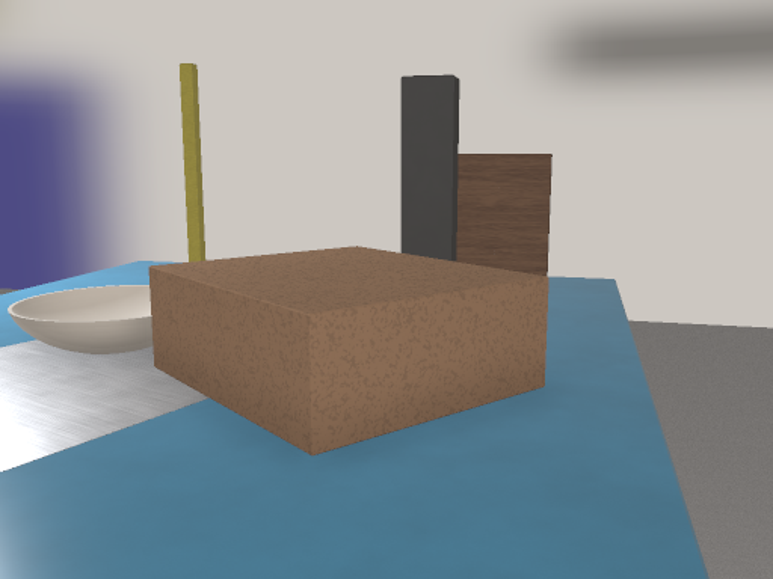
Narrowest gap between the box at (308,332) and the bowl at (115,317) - 14 millimeters
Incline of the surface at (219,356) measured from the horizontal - 90 degrees
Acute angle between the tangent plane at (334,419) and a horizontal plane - 90 degrees
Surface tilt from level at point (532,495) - 0 degrees
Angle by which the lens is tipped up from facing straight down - 80 degrees
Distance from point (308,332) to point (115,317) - 379 millimeters
